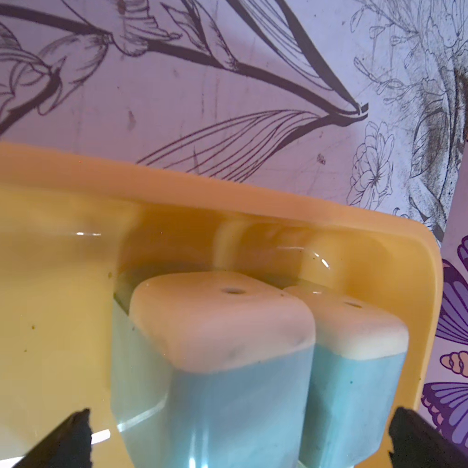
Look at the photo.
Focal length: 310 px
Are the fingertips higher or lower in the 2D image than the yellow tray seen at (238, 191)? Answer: lower
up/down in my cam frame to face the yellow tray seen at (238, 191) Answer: up
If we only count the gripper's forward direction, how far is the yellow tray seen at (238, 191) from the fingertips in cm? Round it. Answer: 3
